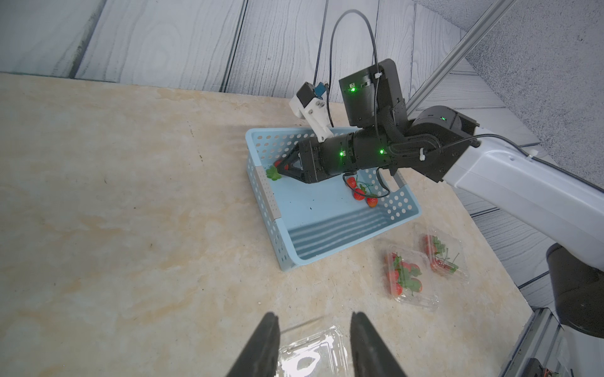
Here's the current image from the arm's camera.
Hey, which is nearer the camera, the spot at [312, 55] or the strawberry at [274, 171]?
The strawberry at [274, 171].
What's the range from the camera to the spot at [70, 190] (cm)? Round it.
Roughly 26 centimeters.
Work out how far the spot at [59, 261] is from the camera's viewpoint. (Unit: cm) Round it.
About 23 centimeters.
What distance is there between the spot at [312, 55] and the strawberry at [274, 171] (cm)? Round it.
Somewhere around 29 centimeters.
